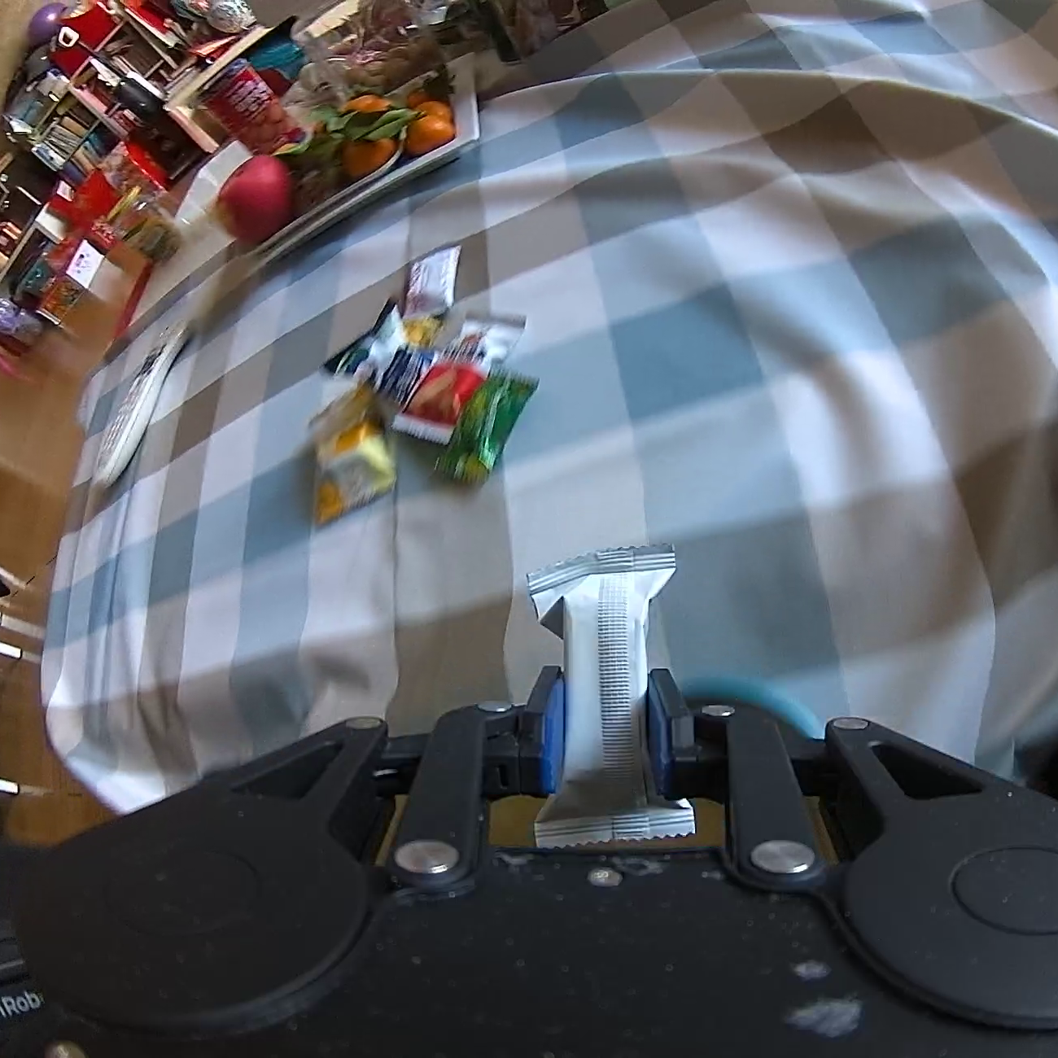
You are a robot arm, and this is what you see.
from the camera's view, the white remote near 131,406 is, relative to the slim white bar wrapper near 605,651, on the left.
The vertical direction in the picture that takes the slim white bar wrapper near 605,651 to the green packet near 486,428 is up.
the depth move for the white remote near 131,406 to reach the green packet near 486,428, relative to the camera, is closer
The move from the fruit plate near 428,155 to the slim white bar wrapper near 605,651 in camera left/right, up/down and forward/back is 14 cm to the right, 32 cm down and 27 cm back.
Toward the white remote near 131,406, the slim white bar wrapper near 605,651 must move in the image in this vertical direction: up.
